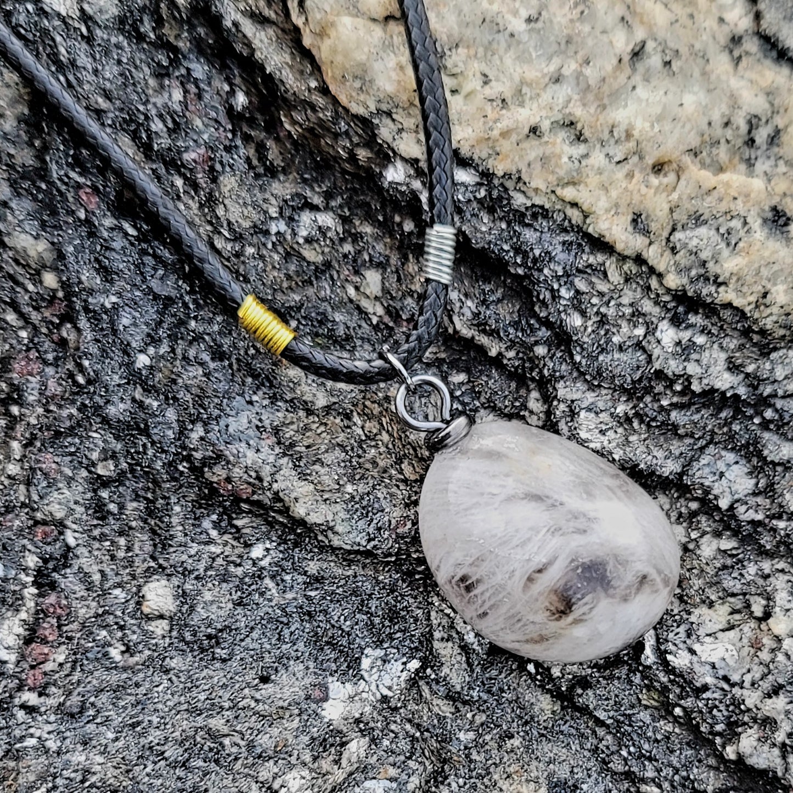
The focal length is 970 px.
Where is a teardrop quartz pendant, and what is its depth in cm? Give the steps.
Position in the image: (545, 545)
Edges: (431, 466), (657, 618)
Apparent size = √((657 - 431)² + (618 - 466)²) = 272 px
Actual size ≈ 2.2 cm
Distance from the camera = focal length × actual size / apparent size = 970 × 2.2 / 272 = 7.8 cm
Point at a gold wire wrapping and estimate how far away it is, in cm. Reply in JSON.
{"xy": [264, 325], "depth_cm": 8.2}
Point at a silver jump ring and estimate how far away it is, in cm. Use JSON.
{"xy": [443, 403], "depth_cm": 8.6}
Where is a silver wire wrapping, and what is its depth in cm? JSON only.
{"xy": [440, 253], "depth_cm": 8.0}
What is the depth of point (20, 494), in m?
0.09
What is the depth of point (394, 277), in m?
0.09
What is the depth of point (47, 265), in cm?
8.4
